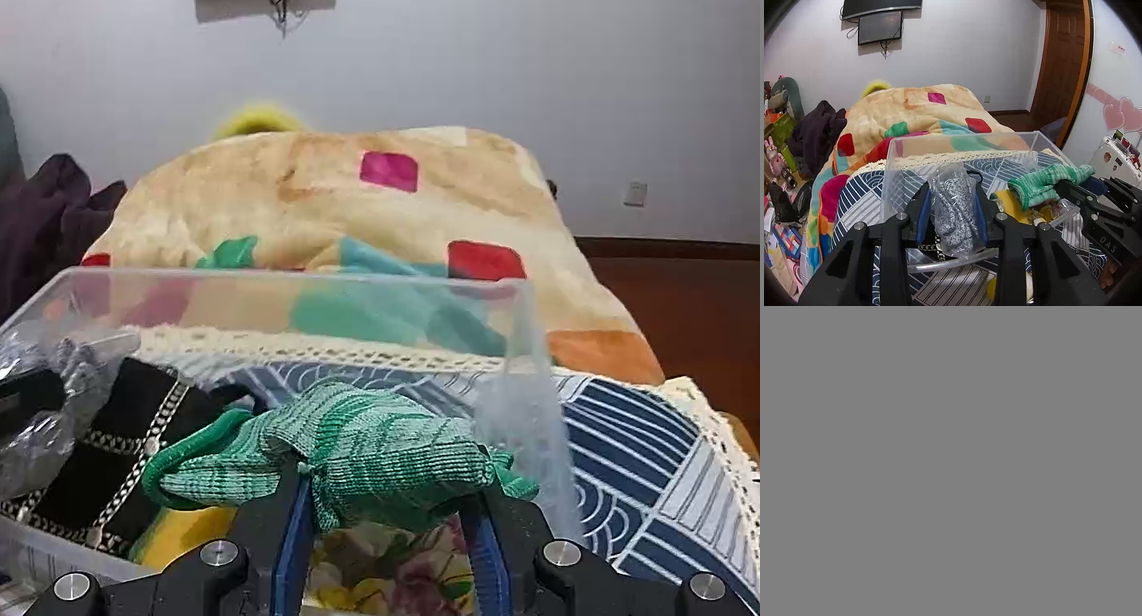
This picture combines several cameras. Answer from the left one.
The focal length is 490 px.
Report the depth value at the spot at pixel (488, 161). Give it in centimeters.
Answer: about 74.4 centimeters
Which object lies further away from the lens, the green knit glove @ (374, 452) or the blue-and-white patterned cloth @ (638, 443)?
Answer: the blue-and-white patterned cloth
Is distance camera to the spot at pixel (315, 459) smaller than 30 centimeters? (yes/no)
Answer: yes
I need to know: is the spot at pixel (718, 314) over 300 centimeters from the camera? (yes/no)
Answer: no
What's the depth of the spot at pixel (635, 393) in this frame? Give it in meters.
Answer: about 0.246 meters
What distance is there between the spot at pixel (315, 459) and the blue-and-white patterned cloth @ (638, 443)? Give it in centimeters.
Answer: about 17.7 centimeters
